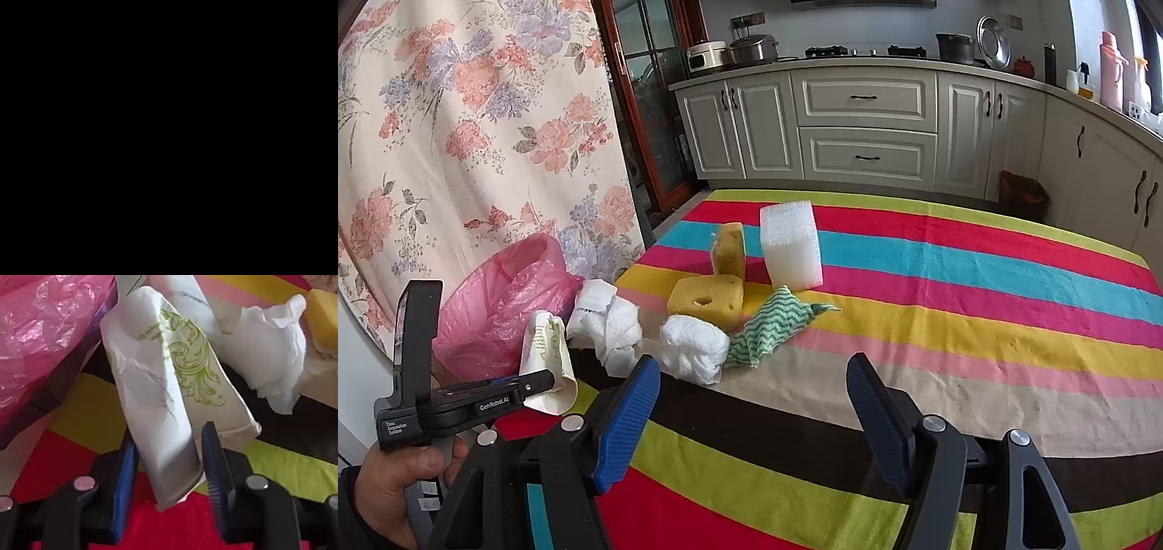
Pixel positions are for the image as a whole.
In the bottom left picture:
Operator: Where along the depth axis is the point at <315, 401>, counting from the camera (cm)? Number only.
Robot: 18.5
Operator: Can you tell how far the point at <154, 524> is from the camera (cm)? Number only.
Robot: 13.9
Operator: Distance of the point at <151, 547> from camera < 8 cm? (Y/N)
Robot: N
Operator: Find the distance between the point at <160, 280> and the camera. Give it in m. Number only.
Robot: 0.166
